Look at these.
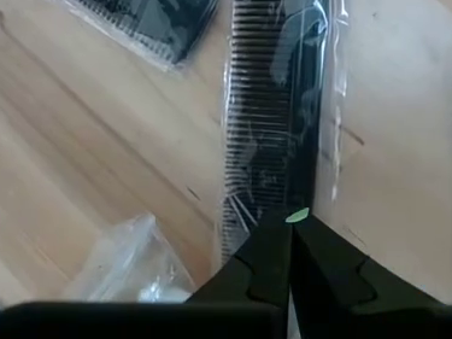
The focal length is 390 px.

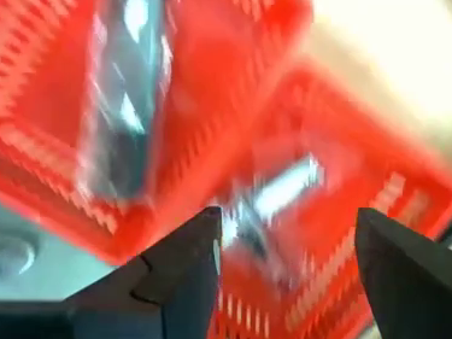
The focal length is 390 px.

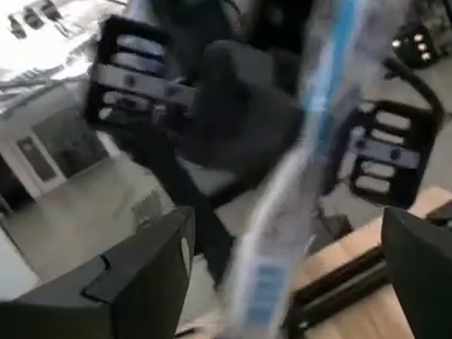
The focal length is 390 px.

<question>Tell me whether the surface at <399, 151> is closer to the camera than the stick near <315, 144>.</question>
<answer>No</answer>
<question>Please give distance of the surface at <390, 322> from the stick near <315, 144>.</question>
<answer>About 19.8 inches</answer>
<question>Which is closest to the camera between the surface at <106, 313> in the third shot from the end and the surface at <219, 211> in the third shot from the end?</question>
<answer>The surface at <106, 313> in the third shot from the end</answer>
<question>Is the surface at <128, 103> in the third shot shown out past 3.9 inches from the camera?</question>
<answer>Yes</answer>
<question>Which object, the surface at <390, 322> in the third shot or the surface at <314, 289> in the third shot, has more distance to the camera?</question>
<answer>The surface at <314, 289> in the third shot</answer>
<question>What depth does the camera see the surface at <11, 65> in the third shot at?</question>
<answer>About 169.6 inches</answer>
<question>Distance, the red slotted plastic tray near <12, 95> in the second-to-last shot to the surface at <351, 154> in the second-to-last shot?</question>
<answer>About 7.6 inches</answer>
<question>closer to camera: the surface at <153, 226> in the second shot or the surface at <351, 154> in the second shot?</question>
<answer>The surface at <153, 226> in the second shot</answer>
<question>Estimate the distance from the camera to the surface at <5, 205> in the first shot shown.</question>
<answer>About 6.5 inches</answer>
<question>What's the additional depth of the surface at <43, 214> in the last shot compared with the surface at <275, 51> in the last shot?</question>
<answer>About 197.6 inches</answer>
